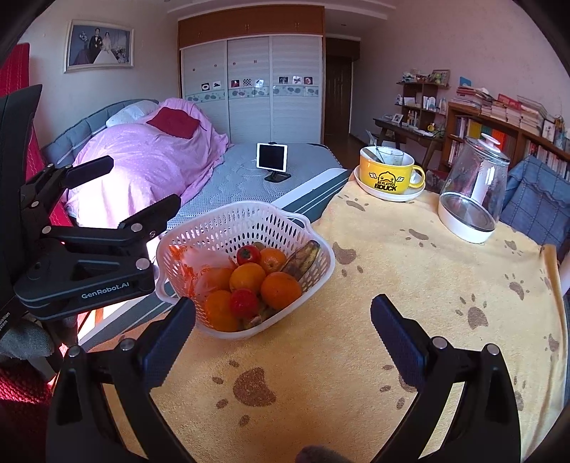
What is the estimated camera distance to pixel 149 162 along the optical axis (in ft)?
3.195

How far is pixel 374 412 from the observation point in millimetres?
143

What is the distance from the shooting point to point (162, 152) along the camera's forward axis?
1081 mm

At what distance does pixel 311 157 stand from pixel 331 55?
4010mm

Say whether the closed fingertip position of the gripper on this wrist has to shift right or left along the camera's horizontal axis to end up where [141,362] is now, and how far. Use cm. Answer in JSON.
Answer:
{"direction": "left", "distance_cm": 5.2}

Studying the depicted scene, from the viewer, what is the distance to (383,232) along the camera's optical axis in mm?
352

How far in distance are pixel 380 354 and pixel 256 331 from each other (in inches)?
5.62

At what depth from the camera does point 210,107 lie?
121.12 inches

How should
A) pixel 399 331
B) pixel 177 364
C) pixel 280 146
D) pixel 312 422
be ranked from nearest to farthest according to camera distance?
pixel 399 331, pixel 312 422, pixel 177 364, pixel 280 146

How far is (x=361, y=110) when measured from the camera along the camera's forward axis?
3.918 metres

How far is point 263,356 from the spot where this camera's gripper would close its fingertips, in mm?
115

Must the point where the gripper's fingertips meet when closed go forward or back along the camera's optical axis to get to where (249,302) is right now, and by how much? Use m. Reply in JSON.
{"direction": "forward", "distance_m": 0.060}

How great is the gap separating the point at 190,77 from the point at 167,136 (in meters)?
2.563

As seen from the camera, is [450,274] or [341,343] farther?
[450,274]

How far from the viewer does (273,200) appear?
115.0 centimetres

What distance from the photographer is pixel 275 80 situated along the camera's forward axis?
2863 mm

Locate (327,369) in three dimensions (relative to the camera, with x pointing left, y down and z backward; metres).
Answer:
(-0.044, 0.135, -0.187)

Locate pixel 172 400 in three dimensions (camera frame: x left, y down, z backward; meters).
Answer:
(0.110, 0.164, -0.150)

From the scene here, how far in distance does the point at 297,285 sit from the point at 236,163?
1.704 m

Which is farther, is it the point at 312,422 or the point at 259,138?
the point at 259,138

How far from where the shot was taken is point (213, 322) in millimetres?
194

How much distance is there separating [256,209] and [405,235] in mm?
255

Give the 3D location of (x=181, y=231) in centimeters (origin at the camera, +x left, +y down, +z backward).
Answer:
(12.3, -0.4, -24.7)

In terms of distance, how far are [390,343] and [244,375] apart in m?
0.159

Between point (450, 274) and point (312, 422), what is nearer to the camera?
point (312, 422)

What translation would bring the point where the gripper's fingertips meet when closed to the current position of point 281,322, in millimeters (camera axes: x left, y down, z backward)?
(3, 63, -106)

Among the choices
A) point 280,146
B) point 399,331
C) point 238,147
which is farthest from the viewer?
point 238,147
